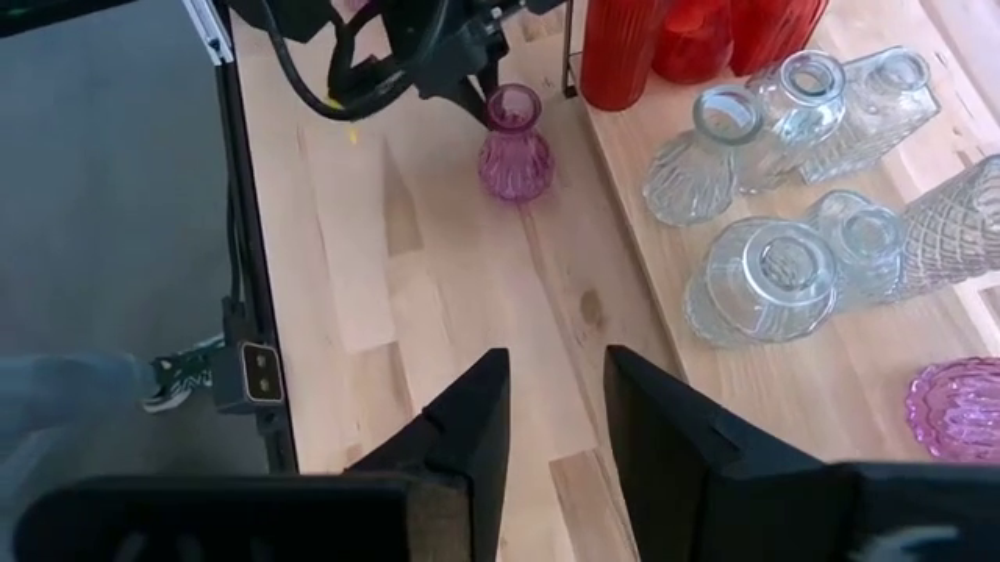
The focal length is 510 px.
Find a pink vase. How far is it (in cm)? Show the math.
Pixel: (516, 155)
Opposite edges: (516, 85), (516, 200)
Size in pixels = 200 - 85 = 115 px
Actual size: about 9.0 cm
Depth = focal length * actual size / size in pixels = 510 * 9.0 / 115 = 39.9 cm
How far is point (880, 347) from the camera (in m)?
0.341
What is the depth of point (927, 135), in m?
0.428
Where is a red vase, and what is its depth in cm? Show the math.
Pixel: (775, 24)
Opposite edges: (735, 38), (810, 38)
Size in pixels = 810 - 735 = 75 px
Actual size: about 5.9 cm
Depth = focal length * actual size / size in pixels = 510 * 5.9 / 75 = 40.1 cm
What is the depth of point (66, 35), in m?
1.596
